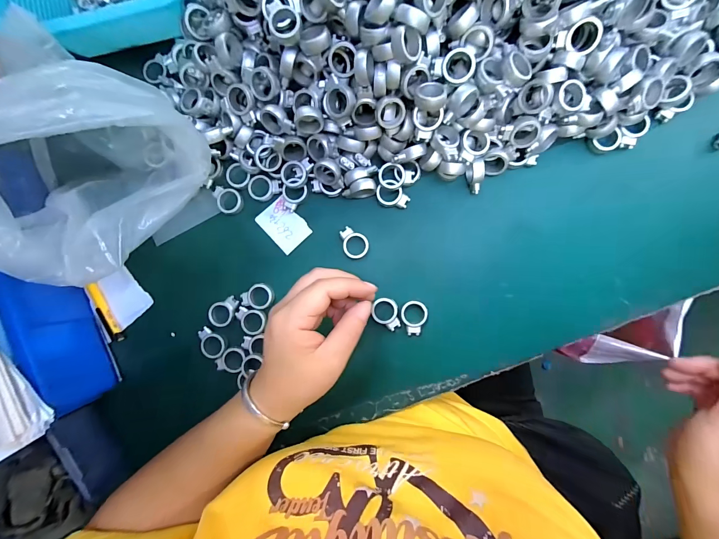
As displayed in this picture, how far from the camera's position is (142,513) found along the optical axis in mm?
244

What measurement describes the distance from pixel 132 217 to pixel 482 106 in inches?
12.51

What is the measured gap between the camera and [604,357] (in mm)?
457

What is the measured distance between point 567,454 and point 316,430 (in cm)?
27.7

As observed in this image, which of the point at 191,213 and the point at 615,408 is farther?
the point at 615,408

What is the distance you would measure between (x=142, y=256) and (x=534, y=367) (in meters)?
1.050

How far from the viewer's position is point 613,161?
12.21 inches

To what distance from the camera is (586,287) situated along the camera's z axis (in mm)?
315

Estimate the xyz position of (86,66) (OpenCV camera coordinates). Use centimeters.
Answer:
(-18.8, -14.0, 21.9)

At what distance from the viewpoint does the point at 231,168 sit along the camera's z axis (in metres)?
0.328

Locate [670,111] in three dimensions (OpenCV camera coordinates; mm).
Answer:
(290, -148, 297)

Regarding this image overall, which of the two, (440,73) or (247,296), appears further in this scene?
(247,296)

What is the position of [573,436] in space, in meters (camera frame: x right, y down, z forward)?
(0.241, 0.189, 0.358)

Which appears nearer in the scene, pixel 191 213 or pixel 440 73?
pixel 440 73

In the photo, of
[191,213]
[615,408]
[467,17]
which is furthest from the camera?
[615,408]

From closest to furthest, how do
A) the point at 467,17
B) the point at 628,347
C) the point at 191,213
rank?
the point at 467,17
the point at 191,213
the point at 628,347

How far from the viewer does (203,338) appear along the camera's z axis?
33.4cm

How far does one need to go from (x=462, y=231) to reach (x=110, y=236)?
1.064 ft

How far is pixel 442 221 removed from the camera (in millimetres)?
326

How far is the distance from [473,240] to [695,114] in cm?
23.1

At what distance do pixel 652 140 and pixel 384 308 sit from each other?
0.301 m

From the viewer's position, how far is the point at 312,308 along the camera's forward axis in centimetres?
22.5

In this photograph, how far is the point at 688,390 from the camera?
0.302 metres
